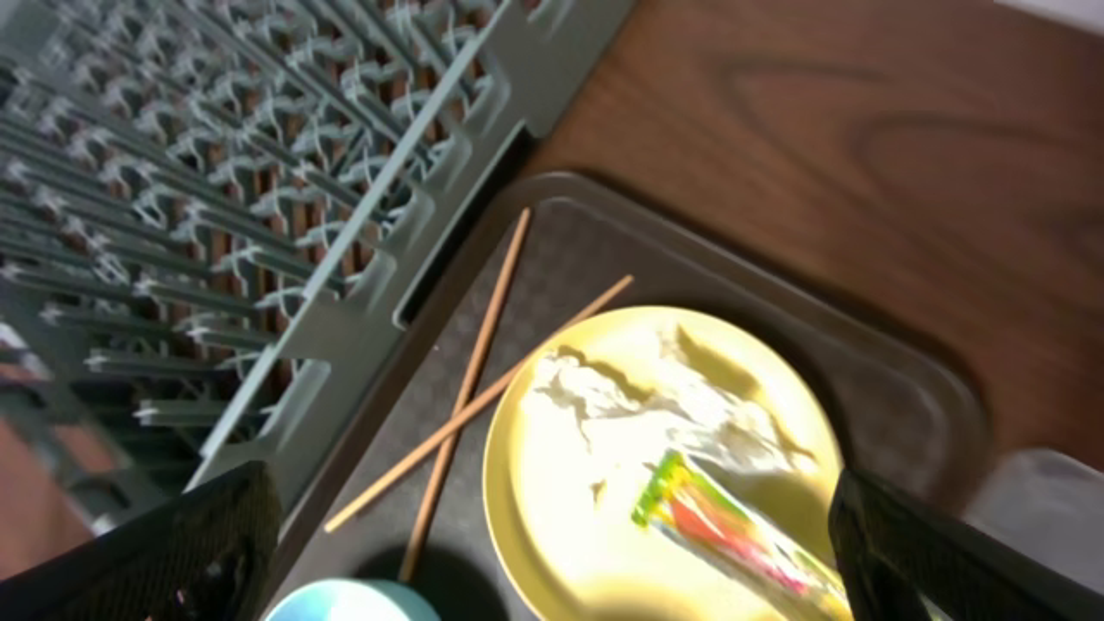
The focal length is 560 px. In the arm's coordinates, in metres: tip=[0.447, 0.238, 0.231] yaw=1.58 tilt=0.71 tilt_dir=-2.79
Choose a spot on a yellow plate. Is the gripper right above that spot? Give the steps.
Yellow plate: at (592, 568)
Going straight down, the gripper lands at: (659, 467)
Gap right in the picture: about -0.040 m
Gap up in the picture: about -0.056 m
Picture right, in the arm's axes = (cos(yaw), sin(yaw)) = (cos(1.58), sin(1.58)) = (-0.009, 1.000)
Picture up, in the arm's axes = (-sin(yaw), cos(yaw)) = (-1.000, -0.009)
Move = gap right * picture right + gap up * picture up = -0.040 * (-0.009, 1.000) + (-0.056) * (-1.000, -0.009) = (0.056, -0.039) m
Target = tip + move = (0.447, 0.238) + (0.056, -0.039) = (0.503, 0.199) m
Distance to move = sqrt(0.056^2 + (-0.039)^2) = 0.068 m
Lined up (within 0.02 m)? 0.068 >= 0.02, so no
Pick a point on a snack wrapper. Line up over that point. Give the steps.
Snack wrapper: at (687, 508)
Going straight down, the gripper lands at: (659, 467)
Gap right in the picture: about 0.014 m
Gap up in the picture: about -0.020 m
Picture right, in the arm's axes = (cos(yaw), sin(yaw)) = (cos(1.58), sin(1.58)) = (-0.009, 1.000)
Picture up, in the arm's axes = (-sin(yaw), cos(yaw)) = (-1.000, -0.009)
Move = gap right * picture right + gap up * picture up = 0.014 * (-0.009, 1.000) + (-0.020) * (-1.000, -0.009) = (0.020, 0.014) m
Target = tip + move = (0.447, 0.238) + (0.020, 0.014) = (0.467, 0.252) m
Distance to move = sqrt(0.020^2 + 0.014^2) = 0.024 m
Lined up before the move (within 0.02 m)? 0.024 >= 0.02, so no
